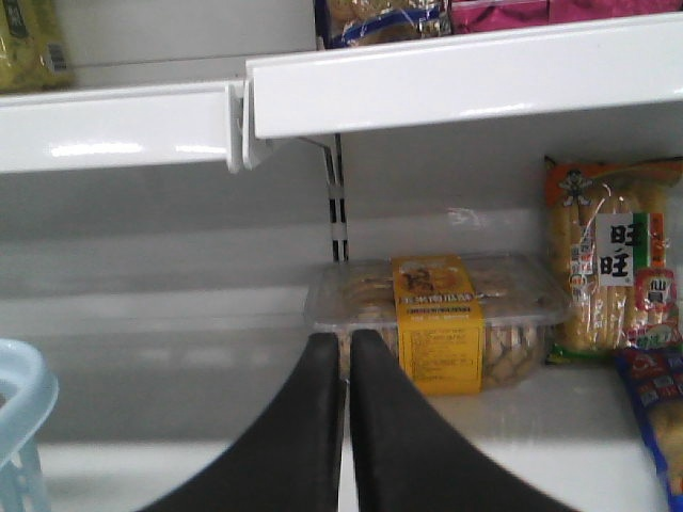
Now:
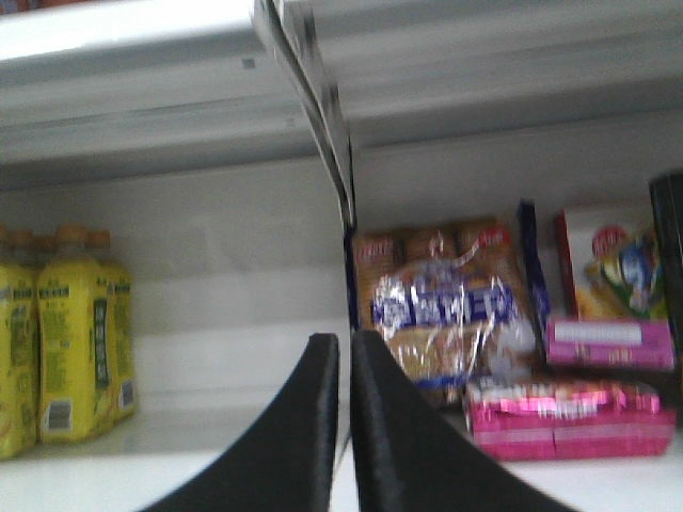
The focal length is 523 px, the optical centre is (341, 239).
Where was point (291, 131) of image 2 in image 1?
out of view
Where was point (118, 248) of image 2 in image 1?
out of view
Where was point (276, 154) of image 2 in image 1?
out of view
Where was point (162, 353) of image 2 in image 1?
[93, 21]
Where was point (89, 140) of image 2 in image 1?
out of view
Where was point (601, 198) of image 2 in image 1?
out of view
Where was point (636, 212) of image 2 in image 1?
out of view
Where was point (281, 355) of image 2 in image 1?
[232, 24]
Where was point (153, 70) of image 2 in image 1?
out of view
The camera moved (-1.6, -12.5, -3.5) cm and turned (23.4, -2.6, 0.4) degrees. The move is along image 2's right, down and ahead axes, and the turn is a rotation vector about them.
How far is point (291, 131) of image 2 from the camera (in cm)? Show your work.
In image 1: out of view, so can't triangulate
Estimated depth: about 53.4 cm
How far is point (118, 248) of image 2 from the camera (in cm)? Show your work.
In image 1: out of view, so can't triangulate
Estimated depth: about 65.6 cm
